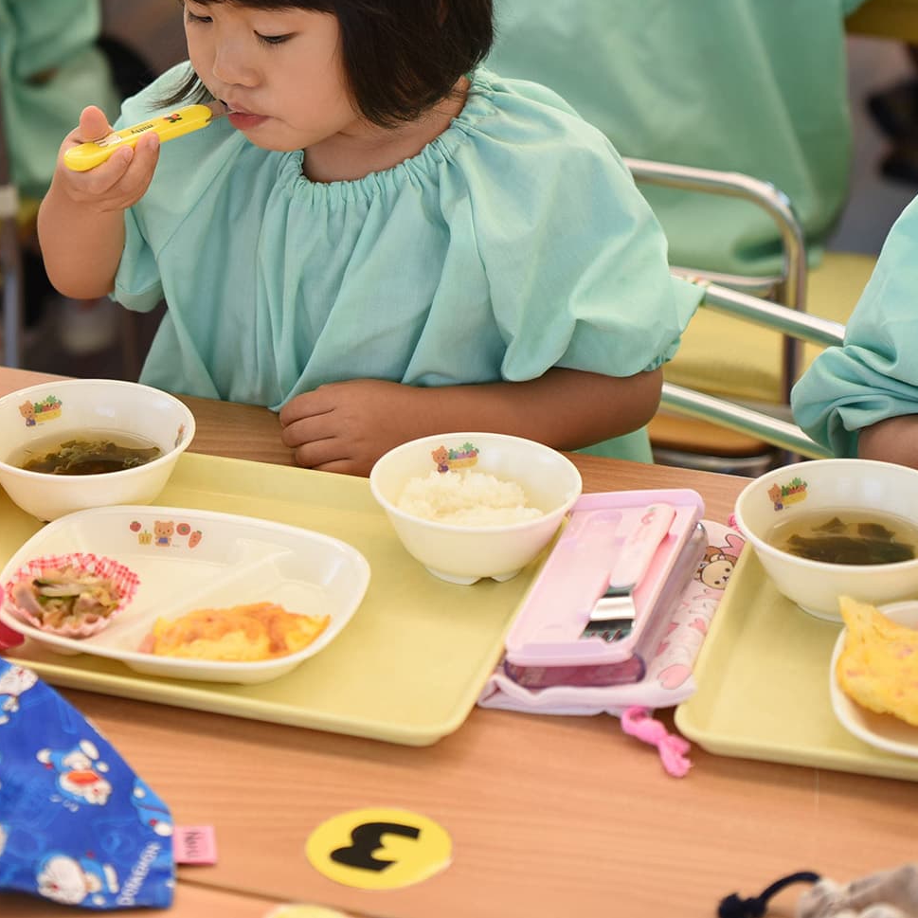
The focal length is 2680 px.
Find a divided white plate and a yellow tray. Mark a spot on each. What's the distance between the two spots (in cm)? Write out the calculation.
Divided white plate: pixel (201, 582), depth ~ 146.2 cm
Yellow tray: pixel (330, 689), depth ~ 137.8 cm
Offset across the image ~ 8.3 cm
Depth offset = 146.2 - 137.8 = 8.4 cm
Straight-line distance = sqrt(offset across the image**2 + depth offset**2) = sqrt(8.3**2 + 8.4**2) = 11.8 cm
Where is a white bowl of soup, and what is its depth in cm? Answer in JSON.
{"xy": [852, 531], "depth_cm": 145.8}
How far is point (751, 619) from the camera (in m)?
1.420
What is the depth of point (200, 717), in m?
1.370
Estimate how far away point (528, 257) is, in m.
1.614
